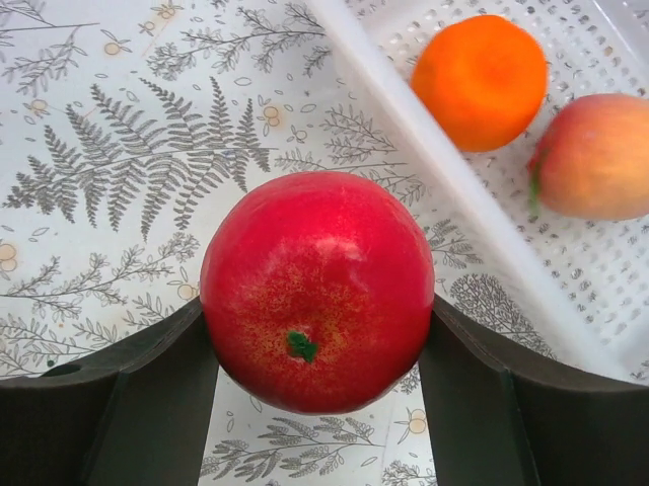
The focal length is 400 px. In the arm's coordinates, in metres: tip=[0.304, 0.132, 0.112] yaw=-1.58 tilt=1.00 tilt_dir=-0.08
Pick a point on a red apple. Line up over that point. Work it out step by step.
Red apple: at (316, 289)
Where the gripper would land: (321, 298)
Offset right in the picture ≈ -0.006 m
Offset up in the picture ≈ 0.003 m
Picture right, in the arm's axes = (cos(yaw), sin(yaw)) = (cos(-1.58), sin(-1.58)) = (-0.009, -1.000)
Picture up, in the arm's axes = (-sin(yaw), cos(yaw)) = (1.000, -0.009)
Move = offset right * picture right + offset up * picture up = -0.006 * (-0.009, -1.000) + 0.003 * (1.000, -0.009) = (0.003, 0.006) m
Target = tip + move = (0.304, 0.132) + (0.003, 0.006) = (0.307, 0.138) m
Length of the move = sqrt(0.003^2 + 0.006^2) = 0.007 m
Lined up to begin with (within 0.02 m)? 0.007 < 0.02, so yes
